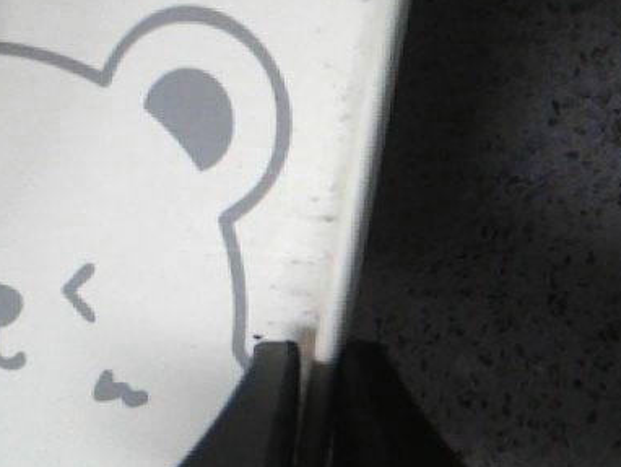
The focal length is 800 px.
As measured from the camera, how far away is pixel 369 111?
0.114 metres

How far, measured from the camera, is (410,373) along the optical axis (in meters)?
0.179

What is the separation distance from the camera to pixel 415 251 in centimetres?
17.5

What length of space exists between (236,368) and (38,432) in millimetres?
38

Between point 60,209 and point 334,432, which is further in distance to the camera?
point 60,209

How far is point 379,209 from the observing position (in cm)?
17.7

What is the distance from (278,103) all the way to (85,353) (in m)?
0.052

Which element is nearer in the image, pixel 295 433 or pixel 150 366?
pixel 295 433

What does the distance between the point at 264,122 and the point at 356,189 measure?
17 mm

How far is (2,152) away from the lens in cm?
13.1

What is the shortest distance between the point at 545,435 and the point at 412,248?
0.047 metres

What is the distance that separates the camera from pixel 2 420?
5.40 inches

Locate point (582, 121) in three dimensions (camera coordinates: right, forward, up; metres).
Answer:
(0.054, 0.157, 0.022)

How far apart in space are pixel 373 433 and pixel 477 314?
0.087m

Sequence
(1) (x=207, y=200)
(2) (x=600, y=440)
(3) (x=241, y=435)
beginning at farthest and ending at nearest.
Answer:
(2) (x=600, y=440) → (1) (x=207, y=200) → (3) (x=241, y=435)

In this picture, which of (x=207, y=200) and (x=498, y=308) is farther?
(x=498, y=308)

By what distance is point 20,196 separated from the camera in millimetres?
131

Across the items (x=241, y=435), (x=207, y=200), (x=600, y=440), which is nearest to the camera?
(x=241, y=435)

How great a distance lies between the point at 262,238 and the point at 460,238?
0.066 meters

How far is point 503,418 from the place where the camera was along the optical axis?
0.172m

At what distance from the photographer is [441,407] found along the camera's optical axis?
0.177m

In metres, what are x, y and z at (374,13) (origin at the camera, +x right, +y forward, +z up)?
(0.009, 0.112, 0.031)

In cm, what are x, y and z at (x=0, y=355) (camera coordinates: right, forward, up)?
(-5.2, 13.6, -2.0)
